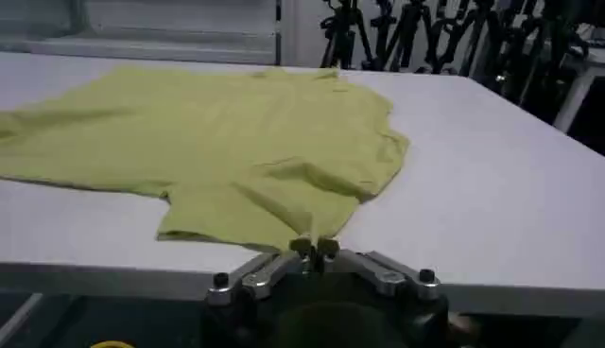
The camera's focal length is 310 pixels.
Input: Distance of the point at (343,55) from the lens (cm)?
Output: 114.4
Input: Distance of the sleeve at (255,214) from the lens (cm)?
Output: 26.5
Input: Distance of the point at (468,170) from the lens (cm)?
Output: 35.2
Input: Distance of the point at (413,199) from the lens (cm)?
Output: 29.8
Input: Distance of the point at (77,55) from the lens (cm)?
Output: 114.2
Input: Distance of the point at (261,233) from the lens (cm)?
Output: 24.5
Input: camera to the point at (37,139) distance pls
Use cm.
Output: 36.2
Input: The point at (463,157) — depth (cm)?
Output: 37.9
